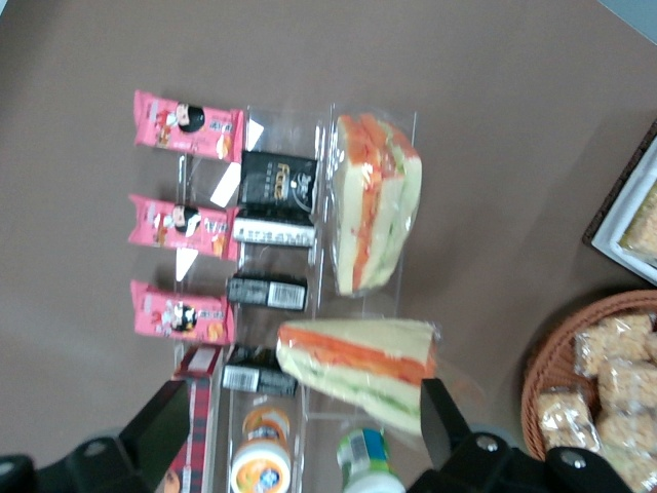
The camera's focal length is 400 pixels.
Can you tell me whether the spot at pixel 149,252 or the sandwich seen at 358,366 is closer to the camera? The sandwich seen at 358,366.
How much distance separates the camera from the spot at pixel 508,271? 52 centimetres.
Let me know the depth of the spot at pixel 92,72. 45 centimetres.
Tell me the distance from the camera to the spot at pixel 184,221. 42 centimetres.
